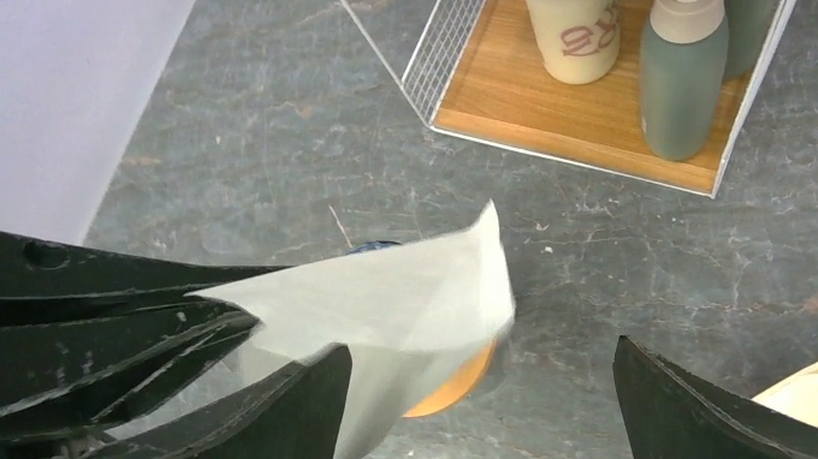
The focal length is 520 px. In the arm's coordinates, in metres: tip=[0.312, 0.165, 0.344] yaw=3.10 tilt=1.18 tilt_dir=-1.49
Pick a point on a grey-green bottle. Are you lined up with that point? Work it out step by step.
Grey-green bottle: pixel (686, 36)
Going straight down, the gripper lands at: (591, 406)
Gap right in the image ≈ 0.093 m
Gap up in the image ≈ 0.230 m
Image right, in the arm's axes = (cos(yaw), sin(yaw)) = (cos(3.10), sin(3.10)) = (-0.999, 0.042)
Image up, in the arm's axes = (-sin(yaw), cos(yaw)) = (-0.042, -0.999)
Move = gap right × image right + gap up × image up = 0.093 × (-0.999, 0.042) + 0.230 × (-0.042, -0.999) = (-0.103, -0.226) m
Goal = tip + move = (0.312, 0.165) + (-0.103, -0.226) = (0.209, -0.061) m
Length of the move = √((-0.103)² + (-0.226)²) = 0.248 m
Lined up (within 0.02 m)? 0.248 ≥ 0.02, so no
